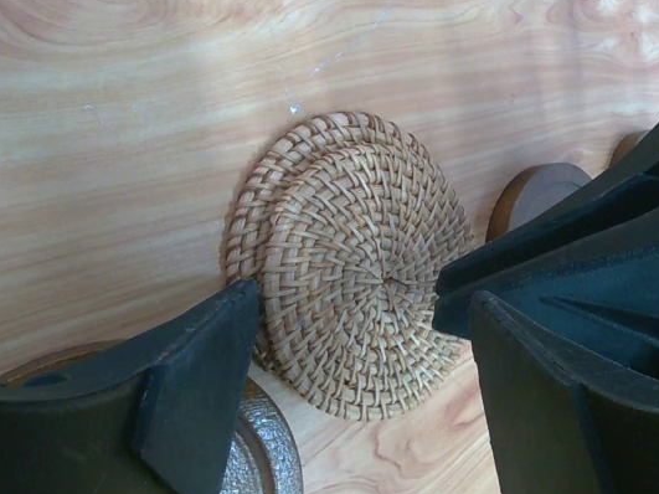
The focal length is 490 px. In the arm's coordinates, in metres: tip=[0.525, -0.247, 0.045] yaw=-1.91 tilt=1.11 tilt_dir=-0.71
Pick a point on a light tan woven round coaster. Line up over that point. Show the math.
Light tan woven round coaster: at (370, 224)
Going straight down, the gripper lands at: (332, 294)
Gap right in the image ≈ 0.014 m
Gap up in the image ≈ 0.025 m
Image right, in the arm's axes = (cos(yaw), sin(yaw)) = (cos(-1.91), sin(-1.91)) = (-0.333, -0.943)
Image up, in the arm's axes = (-sin(yaw), cos(yaw)) = (0.943, -0.333)
Move = gap right × image right + gap up × image up = 0.014 × (-0.333, -0.943) + 0.025 × (0.943, -0.333) = (0.019, -0.022) m
New position = tip + move = (0.525, -0.247) + (0.019, -0.022) = (0.544, -0.269) m
Length of the move = √(0.019² + (-0.022)²) = 0.029 m
Already lined up (within 0.02 m)? 0.029 ≥ 0.02, so no
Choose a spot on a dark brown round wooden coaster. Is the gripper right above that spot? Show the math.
Dark brown round wooden coaster: at (541, 186)
Going straight down, the gripper lands at: (332, 294)
Gap right in the image ≈ 0.124 m
Gap up in the image ≈ 0.057 m
Image right, in the arm's axes = (cos(yaw), sin(yaw)) = (cos(-1.91), sin(-1.91)) = (-0.333, -0.943)
Image up, in the arm's axes = (-sin(yaw), cos(yaw)) = (0.943, -0.333)
Move = gap right × image right + gap up × image up = 0.124 × (-0.333, -0.943) + 0.057 × (0.943, -0.333) = (0.012, -0.136) m
New position = tip + move = (0.525, -0.247) + (0.012, -0.136) = (0.537, -0.383) m
Length of the move = √(0.012² + (-0.136)²) = 0.137 m
Lined up (within 0.02 m)? 0.137 ≥ 0.02, so no
